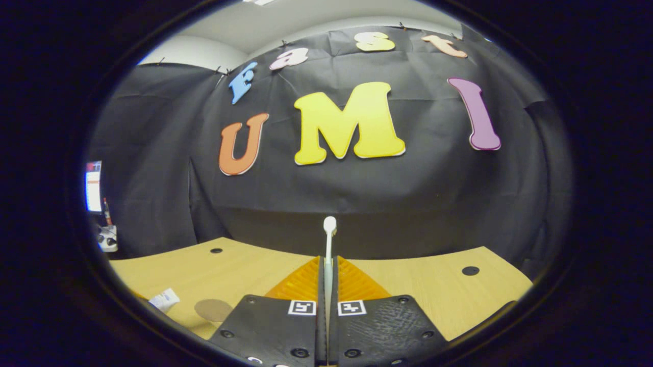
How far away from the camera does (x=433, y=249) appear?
1.259 ft

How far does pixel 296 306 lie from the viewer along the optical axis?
6.1 cm

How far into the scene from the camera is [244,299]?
59mm

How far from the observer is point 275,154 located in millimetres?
582

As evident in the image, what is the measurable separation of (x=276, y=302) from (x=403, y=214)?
0.423 metres

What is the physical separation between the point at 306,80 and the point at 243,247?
831 millimetres

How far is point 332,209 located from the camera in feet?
1.580

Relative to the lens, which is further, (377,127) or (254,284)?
(377,127)

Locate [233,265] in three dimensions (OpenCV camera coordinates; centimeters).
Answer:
(-29.7, 27.6, 39.5)

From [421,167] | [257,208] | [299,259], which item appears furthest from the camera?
[257,208]

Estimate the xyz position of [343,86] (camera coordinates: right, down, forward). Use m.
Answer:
(0.056, -0.427, 0.494)

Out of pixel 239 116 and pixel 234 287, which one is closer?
pixel 234 287

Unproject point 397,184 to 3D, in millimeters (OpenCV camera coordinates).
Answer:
(190, -10, 417)

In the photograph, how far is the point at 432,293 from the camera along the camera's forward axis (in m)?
0.221

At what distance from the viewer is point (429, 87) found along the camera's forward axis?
0.369 meters

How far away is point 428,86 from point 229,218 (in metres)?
1.010

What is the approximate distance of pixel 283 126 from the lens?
0.580 m

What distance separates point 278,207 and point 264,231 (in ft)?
0.432

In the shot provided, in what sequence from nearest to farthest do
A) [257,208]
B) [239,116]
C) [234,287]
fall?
[234,287]
[257,208]
[239,116]

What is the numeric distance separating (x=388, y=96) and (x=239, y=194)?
2.349 ft

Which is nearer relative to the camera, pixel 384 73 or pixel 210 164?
pixel 384 73

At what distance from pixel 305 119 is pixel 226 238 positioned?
69.9 centimetres

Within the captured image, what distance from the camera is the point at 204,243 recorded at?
0.536 metres
